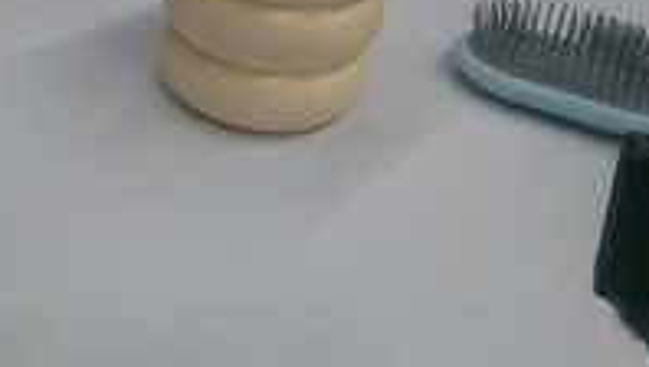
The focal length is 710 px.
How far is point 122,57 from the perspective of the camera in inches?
14.03

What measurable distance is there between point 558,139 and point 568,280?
10.0 cm

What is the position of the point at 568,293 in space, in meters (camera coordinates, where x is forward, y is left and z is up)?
(0.294, -0.089, -0.040)

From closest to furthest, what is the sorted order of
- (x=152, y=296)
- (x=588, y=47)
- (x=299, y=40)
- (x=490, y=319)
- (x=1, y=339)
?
(x=1, y=339) → (x=152, y=296) → (x=490, y=319) → (x=299, y=40) → (x=588, y=47)

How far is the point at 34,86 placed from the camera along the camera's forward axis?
0.322 meters

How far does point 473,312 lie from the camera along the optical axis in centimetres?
27.5

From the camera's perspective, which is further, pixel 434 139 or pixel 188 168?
pixel 434 139

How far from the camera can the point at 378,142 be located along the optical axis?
0.344 m

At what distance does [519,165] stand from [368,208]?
8.7 centimetres

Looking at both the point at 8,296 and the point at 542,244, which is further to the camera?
the point at 542,244

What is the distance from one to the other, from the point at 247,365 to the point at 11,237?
98mm

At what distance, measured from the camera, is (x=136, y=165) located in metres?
0.295

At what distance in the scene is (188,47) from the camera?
312 millimetres

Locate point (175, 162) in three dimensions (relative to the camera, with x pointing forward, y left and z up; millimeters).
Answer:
(302, 64, 9)

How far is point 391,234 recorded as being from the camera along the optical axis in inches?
11.70

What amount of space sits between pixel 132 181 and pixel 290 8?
9.6 cm

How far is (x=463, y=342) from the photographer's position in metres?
0.263

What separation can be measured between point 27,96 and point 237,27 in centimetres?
10.9

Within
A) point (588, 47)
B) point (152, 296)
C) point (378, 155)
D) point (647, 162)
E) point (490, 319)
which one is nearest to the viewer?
point (647, 162)

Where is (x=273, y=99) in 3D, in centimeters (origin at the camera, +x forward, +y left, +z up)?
(31.1, 2.3, 3.7)

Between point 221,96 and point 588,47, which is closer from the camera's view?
point 221,96

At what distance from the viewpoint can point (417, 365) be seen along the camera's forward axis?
251 mm

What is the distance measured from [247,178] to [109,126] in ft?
0.224
